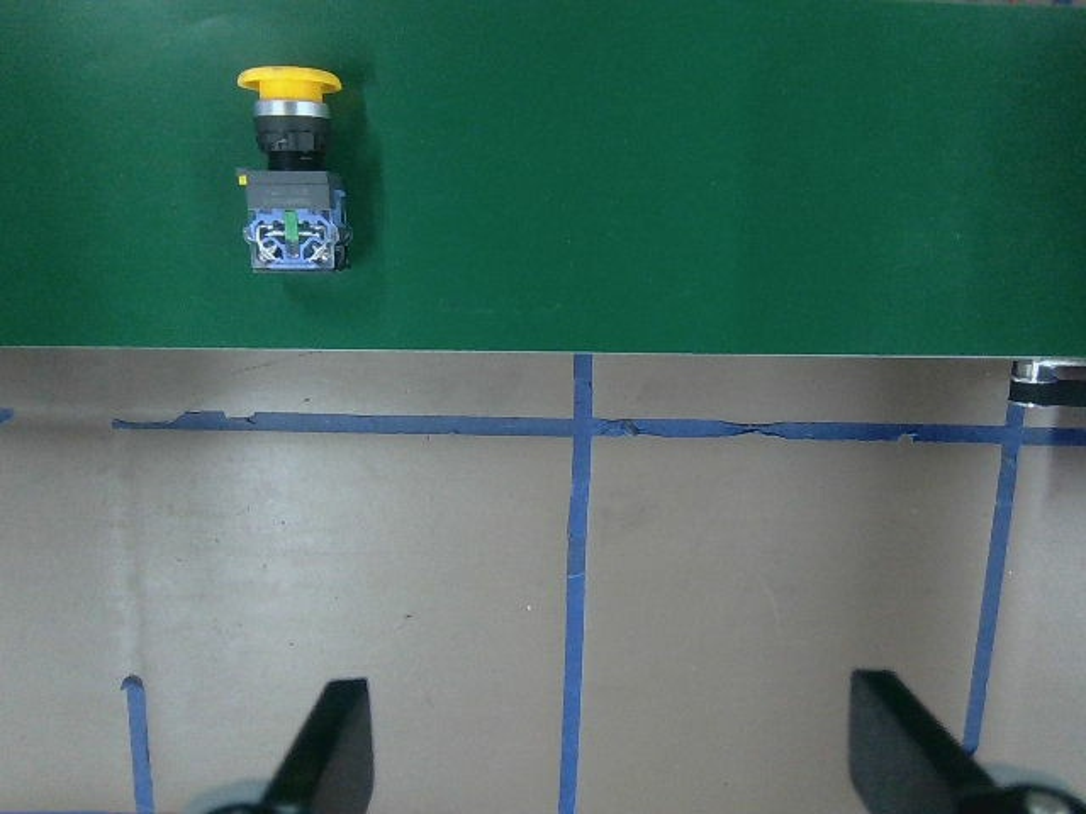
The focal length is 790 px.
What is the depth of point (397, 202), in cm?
33.5
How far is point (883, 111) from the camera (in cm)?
33.3
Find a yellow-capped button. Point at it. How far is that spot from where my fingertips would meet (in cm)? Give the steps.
Where the fingertips would meet: pixel (605, 692), depth ≈ 16.0 cm
Yellow-capped button: pixel (296, 83), depth ≈ 30.7 cm
Forward = object depth - fingertip depth = 30.7 - 16.0 = 14.7 cm
Right of the fingertips ≈ -11.0 cm
Down from the fingertips ≈ -18.5 cm
Total distance = √(forward² + right² + down²) = √(14.7² + (-11.0)² + (-18.5)²) = 26.1 cm
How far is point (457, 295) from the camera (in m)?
0.339
